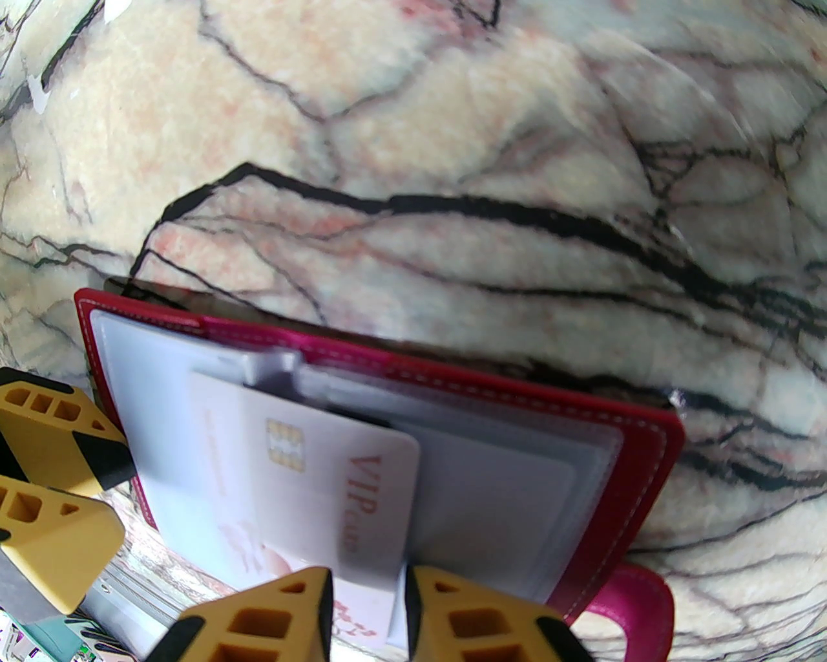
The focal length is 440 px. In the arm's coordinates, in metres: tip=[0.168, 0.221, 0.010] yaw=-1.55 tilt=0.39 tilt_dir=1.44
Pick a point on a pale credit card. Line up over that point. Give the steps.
Pale credit card: at (362, 478)
Where the gripper would land: (383, 550)
Gap right in the image: about -0.005 m
Gap up in the image: about 0.023 m
Image right, in the arm's axes = (cos(yaw), sin(yaw)) = (cos(-1.55), sin(-1.55)) = (0.021, -1.000)
Image up, in the arm's axes = (-sin(yaw), cos(yaw)) = (1.000, 0.021)
Move = gap right * image right + gap up * image up = -0.005 * (0.021, -1.000) + 0.023 * (1.000, 0.021) = (0.023, 0.005) m
Goal = tip + move = (0.168, 0.221) + (0.023, 0.005) = (0.191, 0.226) m
Length of the move = sqrt(0.023^2 + 0.005^2) = 0.024 m
Lined up before moving (within 0.02 m)? 0.024 >= 0.02, so no
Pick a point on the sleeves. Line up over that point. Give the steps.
Sleeves: at (164, 431)
Where the gripper would land: (383, 550)
Gap right in the image: about -0.064 m
Gap up in the image: about 0.014 m
Image right, in the arm's axes = (cos(yaw), sin(yaw)) = (cos(-1.55), sin(-1.55)) = (0.021, -1.000)
Image up, in the arm's axes = (-sin(yaw), cos(yaw)) = (1.000, 0.021)
Move = gap right * image right + gap up * image up = -0.064 * (0.021, -1.000) + 0.014 * (1.000, 0.021) = (0.013, 0.064) m
Goal = tip + move = (0.168, 0.221) + (0.013, 0.064) = (0.181, 0.285) m
Length of the move = sqrt(0.013^2 + 0.064^2) = 0.065 m
Lined up before moving (within 0.02 m)? 0.065 >= 0.02, so no
